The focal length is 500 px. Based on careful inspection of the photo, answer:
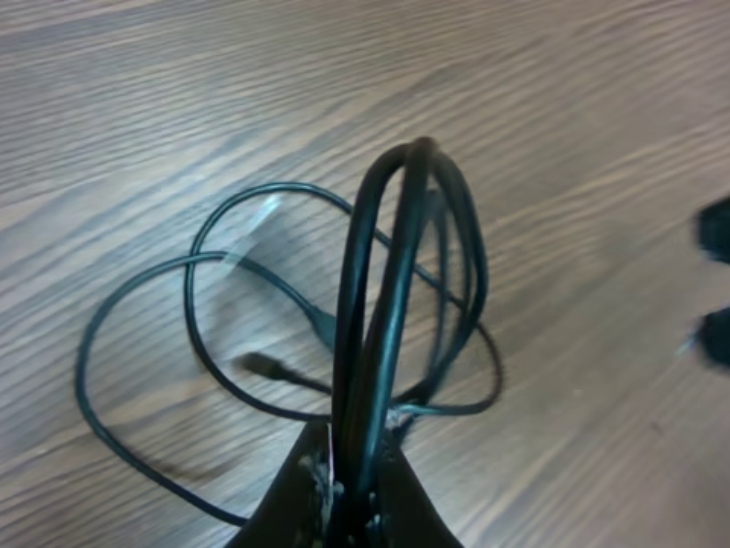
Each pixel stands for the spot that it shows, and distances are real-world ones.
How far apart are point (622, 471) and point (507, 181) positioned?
235 millimetres

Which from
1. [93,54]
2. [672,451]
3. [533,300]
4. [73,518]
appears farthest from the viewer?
[672,451]

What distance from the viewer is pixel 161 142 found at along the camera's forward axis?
0.954 ft

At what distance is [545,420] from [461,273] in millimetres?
123

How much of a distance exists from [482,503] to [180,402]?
20.7cm

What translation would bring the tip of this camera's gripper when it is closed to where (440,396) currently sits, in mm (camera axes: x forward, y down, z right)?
(234, 47, 52)

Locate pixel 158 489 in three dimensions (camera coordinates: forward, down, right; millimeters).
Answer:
(263, 116, -111)

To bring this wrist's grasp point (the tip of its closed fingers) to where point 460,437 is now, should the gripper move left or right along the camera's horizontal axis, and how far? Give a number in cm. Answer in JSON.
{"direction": "right", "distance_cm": 6.6}

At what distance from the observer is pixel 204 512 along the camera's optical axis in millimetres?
270

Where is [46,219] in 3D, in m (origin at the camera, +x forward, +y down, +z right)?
(0.264, -0.029, -0.173)

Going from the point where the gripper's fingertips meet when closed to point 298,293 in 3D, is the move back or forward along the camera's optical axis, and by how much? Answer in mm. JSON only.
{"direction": "forward", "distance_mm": 211}

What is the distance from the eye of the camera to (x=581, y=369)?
373 mm

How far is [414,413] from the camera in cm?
32.0

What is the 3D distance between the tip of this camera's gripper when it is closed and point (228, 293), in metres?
0.213

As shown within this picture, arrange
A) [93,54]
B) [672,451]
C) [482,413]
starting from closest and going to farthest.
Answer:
[93,54] → [482,413] → [672,451]

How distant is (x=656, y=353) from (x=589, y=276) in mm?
88

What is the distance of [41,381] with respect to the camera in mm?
252

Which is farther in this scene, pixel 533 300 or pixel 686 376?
pixel 686 376

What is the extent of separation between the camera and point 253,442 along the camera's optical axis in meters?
0.284

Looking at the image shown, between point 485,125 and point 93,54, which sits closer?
point 93,54

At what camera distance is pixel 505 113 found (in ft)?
1.257

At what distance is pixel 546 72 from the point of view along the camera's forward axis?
15.91 inches

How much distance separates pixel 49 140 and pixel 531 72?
1.138ft

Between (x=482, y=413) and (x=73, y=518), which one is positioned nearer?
(x=73, y=518)

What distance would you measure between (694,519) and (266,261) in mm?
390

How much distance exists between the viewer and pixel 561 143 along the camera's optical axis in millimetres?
398

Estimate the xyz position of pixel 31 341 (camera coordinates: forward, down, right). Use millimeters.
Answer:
(253, 35, -174)
